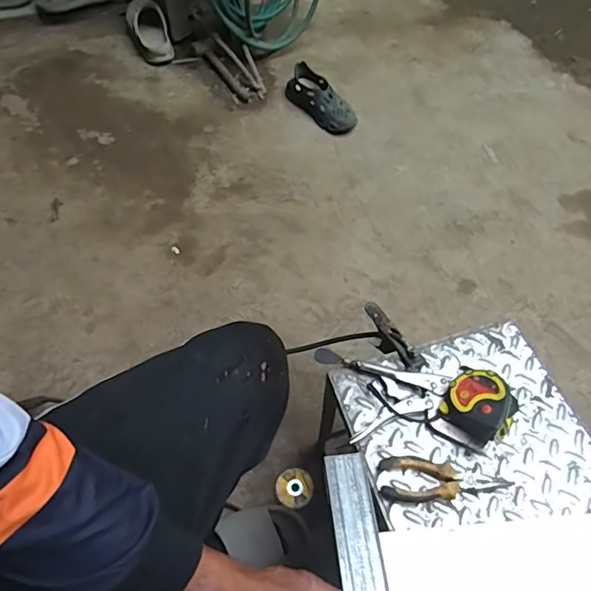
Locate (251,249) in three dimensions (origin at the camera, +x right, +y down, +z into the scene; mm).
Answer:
(-109, -112, 1189)

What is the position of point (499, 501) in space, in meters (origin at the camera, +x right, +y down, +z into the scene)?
(0.247, 0.248, 0.586)

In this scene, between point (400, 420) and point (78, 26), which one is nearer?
point (400, 420)

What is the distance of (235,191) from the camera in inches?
51.80

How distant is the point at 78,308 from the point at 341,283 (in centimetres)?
59.7

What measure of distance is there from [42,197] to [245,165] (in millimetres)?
534

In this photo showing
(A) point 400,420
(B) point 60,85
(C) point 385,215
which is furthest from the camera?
(B) point 60,85

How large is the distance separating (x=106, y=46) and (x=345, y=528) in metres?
1.645

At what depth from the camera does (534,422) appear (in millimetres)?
644

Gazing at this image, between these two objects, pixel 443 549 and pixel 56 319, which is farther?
pixel 56 319

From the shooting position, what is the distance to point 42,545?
0.329 metres

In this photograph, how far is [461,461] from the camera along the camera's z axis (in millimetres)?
615

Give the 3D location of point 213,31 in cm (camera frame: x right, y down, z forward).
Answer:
(-28.0, -90.2, 166.1)

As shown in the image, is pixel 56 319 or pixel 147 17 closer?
pixel 56 319

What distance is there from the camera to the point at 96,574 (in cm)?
34.2

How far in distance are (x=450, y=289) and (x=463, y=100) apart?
0.759 m

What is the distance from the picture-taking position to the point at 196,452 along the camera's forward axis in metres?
0.436

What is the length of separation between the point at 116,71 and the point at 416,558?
1589 millimetres

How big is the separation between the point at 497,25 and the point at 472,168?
909 millimetres

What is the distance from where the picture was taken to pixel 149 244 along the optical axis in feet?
3.912

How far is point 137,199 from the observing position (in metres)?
1.278

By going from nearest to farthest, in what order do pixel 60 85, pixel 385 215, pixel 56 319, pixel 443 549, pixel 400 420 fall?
pixel 443 549
pixel 400 420
pixel 56 319
pixel 385 215
pixel 60 85

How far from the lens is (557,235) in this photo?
124.1 cm
